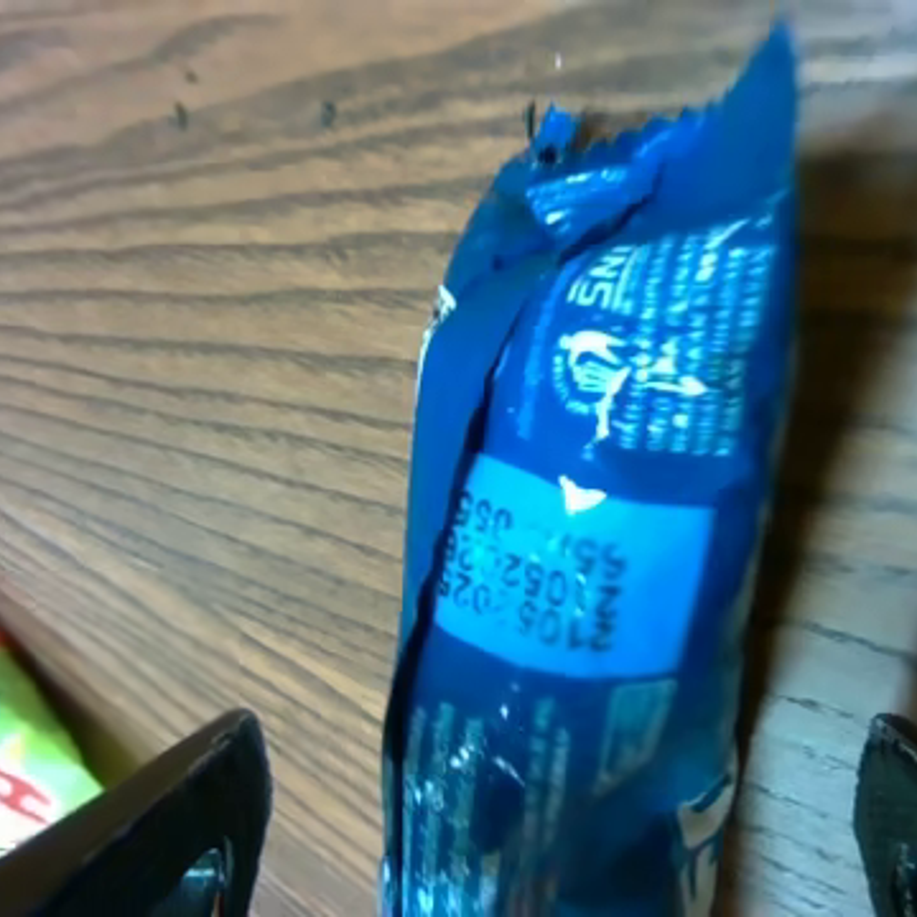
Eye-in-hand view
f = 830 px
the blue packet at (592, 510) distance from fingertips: 1.5 in.
